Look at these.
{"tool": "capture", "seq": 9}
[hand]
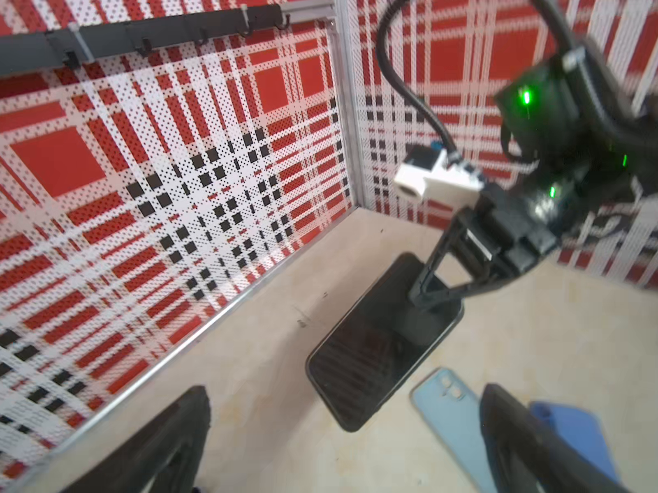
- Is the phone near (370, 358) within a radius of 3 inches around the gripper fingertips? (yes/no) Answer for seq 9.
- No
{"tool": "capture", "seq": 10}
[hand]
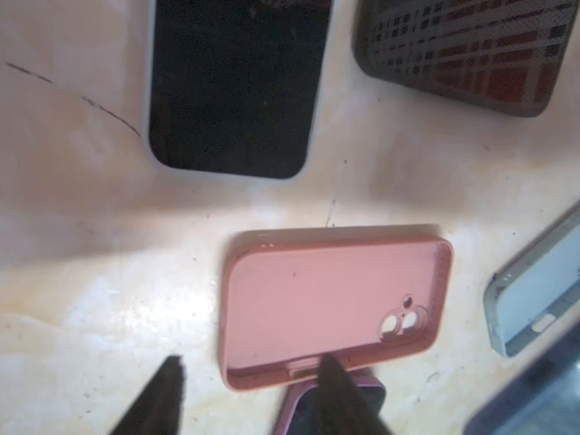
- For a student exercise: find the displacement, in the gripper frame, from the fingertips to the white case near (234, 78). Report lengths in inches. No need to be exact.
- Left: 0 inches, up: 3 inches, forward: 2 inches
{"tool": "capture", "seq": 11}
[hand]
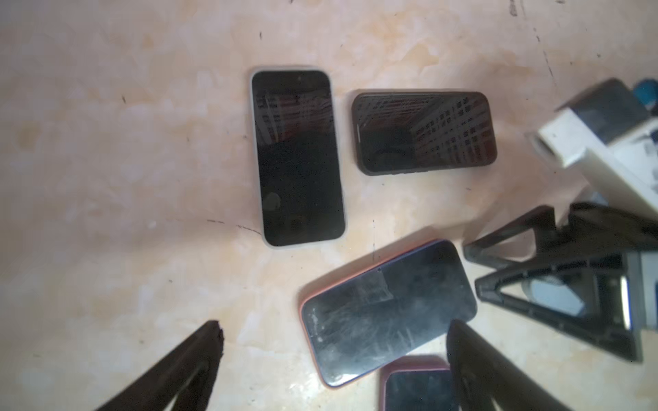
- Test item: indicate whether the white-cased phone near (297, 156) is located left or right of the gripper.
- Left
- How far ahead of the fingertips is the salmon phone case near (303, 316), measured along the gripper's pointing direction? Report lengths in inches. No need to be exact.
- 3 inches
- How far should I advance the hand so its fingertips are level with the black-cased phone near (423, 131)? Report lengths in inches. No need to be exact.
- 7 inches
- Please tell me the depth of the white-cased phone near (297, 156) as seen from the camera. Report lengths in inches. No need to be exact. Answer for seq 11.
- 8 inches
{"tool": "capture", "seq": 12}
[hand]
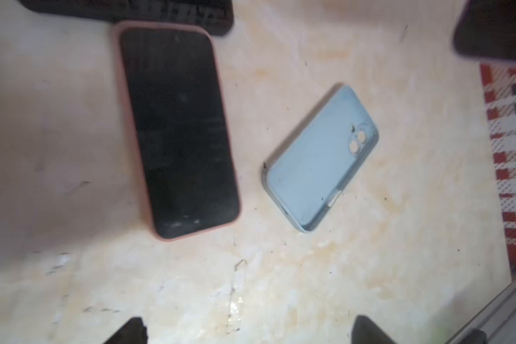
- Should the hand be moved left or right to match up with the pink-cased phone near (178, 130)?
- Left
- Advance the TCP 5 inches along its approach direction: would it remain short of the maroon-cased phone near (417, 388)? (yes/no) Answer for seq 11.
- No
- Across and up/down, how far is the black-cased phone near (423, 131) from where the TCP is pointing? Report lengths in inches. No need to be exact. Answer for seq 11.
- Right: 4 inches, up: 2 inches
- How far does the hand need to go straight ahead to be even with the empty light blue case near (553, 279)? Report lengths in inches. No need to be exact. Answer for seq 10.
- 5 inches
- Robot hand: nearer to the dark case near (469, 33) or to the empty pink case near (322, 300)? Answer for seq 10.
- The empty pink case
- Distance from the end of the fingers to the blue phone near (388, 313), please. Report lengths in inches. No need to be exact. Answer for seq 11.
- 5 inches
